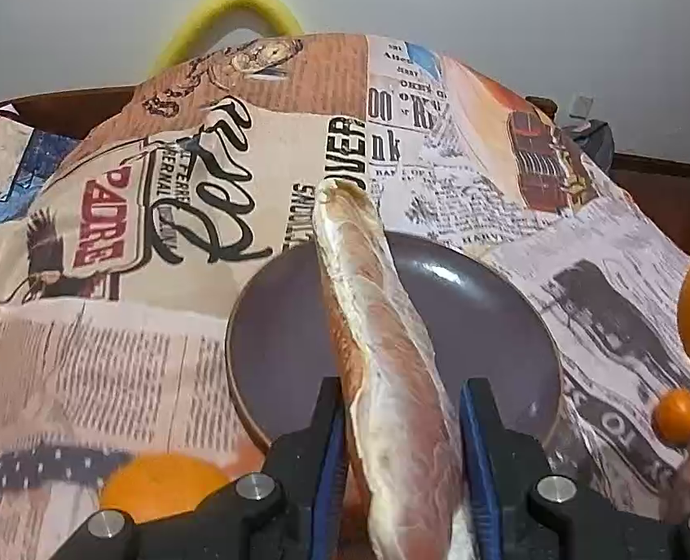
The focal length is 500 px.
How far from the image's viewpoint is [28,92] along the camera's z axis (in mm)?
1296

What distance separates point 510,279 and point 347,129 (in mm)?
274

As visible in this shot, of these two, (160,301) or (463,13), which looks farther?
(463,13)

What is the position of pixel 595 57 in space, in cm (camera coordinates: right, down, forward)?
(90.2, -82.5, 154.5)

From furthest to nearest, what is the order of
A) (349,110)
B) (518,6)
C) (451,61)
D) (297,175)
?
(518,6) → (451,61) → (349,110) → (297,175)

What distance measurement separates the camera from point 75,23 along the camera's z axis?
119.4cm

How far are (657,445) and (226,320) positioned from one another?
0.28 metres

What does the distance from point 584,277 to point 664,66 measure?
6.070ft

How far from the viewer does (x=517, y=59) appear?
5.012 ft

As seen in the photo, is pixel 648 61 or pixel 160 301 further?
pixel 648 61

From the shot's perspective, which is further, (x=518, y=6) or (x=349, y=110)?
(x=518, y=6)

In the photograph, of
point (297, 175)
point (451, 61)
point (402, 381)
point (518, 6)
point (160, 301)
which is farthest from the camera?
point (518, 6)

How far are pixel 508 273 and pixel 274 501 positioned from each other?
0.31 m

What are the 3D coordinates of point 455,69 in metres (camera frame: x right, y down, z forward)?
(0.157, -0.310, 0.677)

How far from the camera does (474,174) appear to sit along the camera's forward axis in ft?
1.67

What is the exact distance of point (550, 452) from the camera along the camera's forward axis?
0.810ft

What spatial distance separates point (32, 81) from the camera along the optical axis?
1277 millimetres

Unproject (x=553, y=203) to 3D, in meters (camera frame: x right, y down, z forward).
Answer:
(0.209, -0.078, 0.471)

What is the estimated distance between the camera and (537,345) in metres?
0.30

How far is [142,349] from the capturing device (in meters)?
0.26

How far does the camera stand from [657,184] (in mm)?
1886

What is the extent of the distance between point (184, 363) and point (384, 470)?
0.20 metres

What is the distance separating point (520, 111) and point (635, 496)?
1.832 ft
